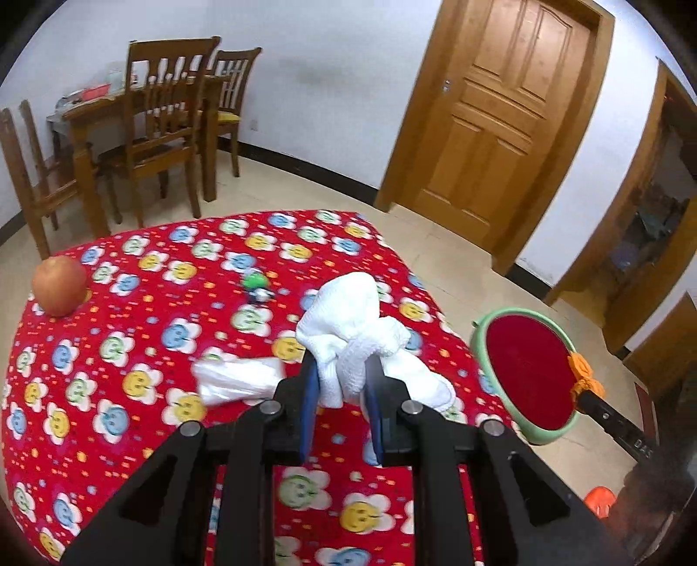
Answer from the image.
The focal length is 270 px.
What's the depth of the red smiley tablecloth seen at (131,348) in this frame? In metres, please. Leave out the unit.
0.186
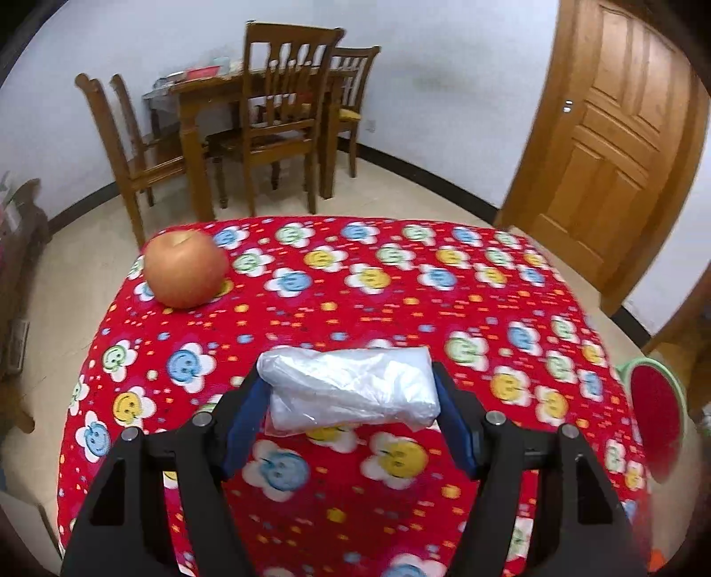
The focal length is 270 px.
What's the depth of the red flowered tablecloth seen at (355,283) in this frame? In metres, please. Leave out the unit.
0.250
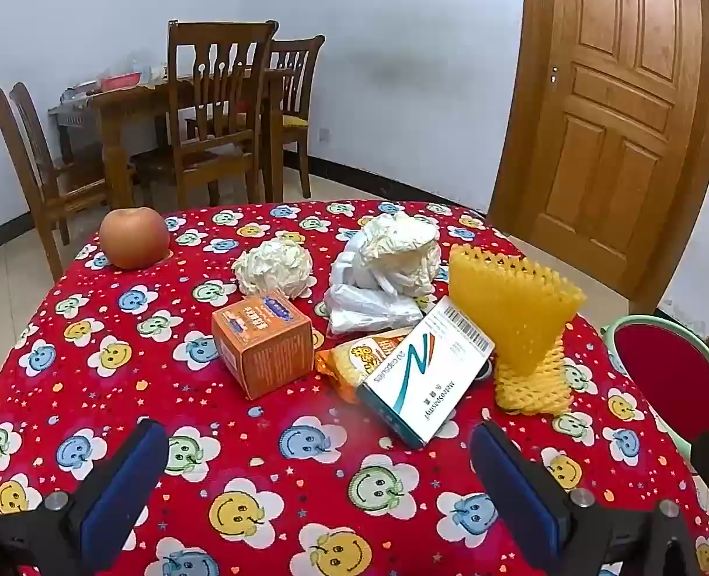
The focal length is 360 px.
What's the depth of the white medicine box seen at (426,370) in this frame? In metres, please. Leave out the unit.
0.200
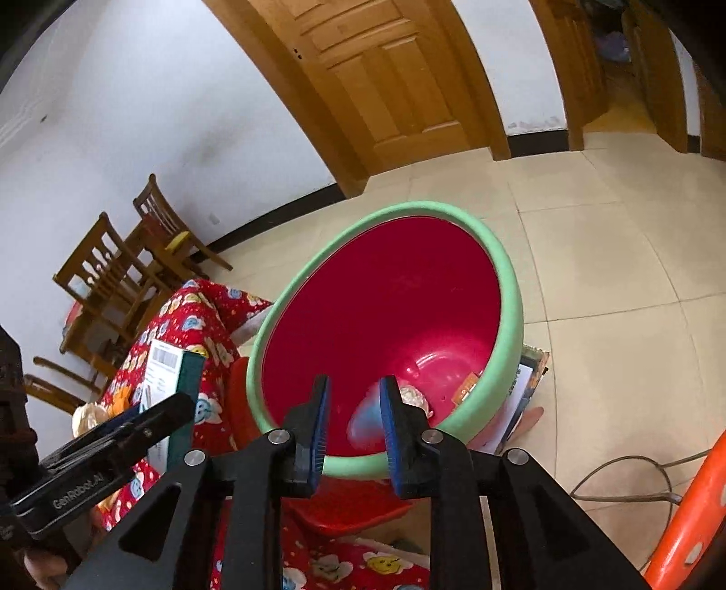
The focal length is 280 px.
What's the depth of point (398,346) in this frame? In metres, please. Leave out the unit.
0.411
